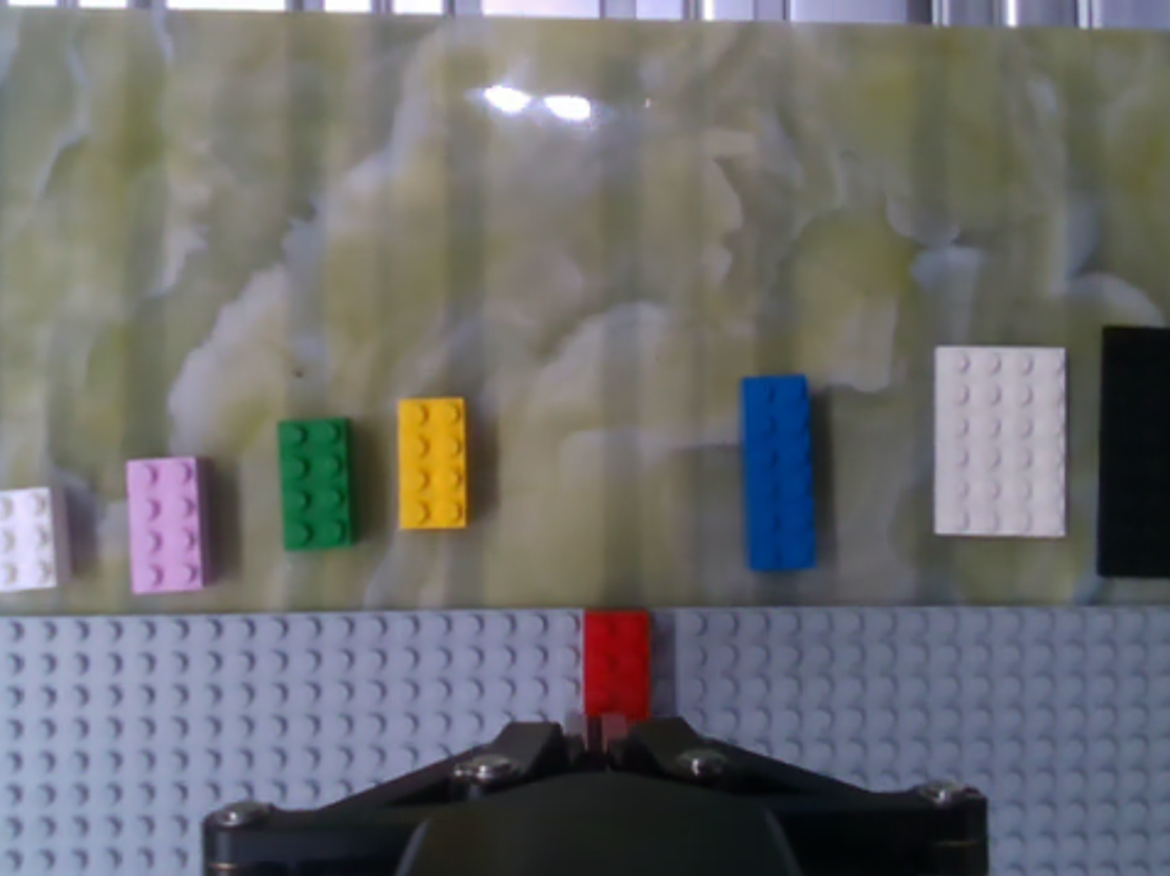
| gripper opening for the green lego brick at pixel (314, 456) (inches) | 0.7 |
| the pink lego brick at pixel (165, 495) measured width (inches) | 0.7 |
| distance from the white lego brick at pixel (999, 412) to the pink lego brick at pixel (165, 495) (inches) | 8.1 |
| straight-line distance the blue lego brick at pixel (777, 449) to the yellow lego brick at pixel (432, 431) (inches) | 3.3 |
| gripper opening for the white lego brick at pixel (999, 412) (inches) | 1.3 |
